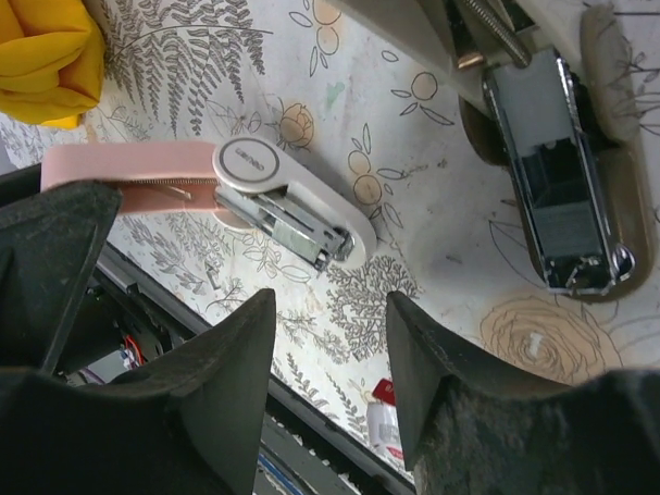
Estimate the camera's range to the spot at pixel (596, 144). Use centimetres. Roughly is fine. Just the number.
8
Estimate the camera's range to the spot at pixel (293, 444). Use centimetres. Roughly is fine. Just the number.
28
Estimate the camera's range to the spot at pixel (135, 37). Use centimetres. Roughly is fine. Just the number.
22
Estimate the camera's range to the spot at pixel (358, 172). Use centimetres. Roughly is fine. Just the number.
15
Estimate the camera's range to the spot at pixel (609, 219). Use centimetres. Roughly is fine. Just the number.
9
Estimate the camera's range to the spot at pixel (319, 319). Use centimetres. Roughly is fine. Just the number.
20
